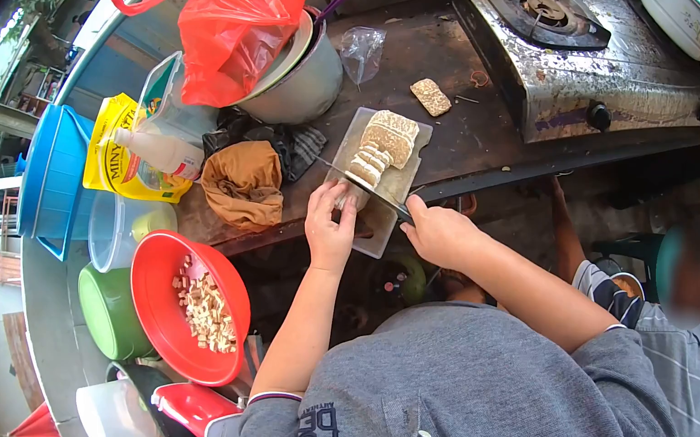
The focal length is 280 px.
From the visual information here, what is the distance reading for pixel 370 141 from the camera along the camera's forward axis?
443 mm

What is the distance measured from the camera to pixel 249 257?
1.068m

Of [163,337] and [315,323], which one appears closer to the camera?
[315,323]

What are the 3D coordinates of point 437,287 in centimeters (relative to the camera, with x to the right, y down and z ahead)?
(38.8, 30.2, 117.3)

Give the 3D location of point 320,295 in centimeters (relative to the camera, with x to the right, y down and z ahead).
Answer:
(-4.1, 10.3, 37.0)

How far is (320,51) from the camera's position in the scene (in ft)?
1.341

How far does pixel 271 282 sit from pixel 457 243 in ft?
3.280

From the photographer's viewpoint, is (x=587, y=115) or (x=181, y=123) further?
(x=181, y=123)

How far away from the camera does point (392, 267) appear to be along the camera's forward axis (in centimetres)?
105.8

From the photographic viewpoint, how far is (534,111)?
1.017 ft

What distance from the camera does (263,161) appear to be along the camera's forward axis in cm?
45.1

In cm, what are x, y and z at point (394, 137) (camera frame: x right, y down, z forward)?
(6.8, -12.8, 42.5)

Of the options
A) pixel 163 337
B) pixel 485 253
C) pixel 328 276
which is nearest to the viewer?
pixel 485 253

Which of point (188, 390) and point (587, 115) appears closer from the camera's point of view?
point (587, 115)

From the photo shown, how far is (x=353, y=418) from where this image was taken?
0.188m

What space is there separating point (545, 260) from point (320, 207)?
1.170m

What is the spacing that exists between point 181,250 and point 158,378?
37.3 cm

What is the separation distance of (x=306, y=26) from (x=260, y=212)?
0.325m

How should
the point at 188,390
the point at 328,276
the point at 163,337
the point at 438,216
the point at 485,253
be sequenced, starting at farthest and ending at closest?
the point at 163,337, the point at 188,390, the point at 328,276, the point at 438,216, the point at 485,253

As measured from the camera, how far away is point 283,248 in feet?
3.900

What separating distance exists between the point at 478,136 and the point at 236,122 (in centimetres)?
44.4

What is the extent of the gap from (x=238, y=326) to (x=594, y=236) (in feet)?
5.182

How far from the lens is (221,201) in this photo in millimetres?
461
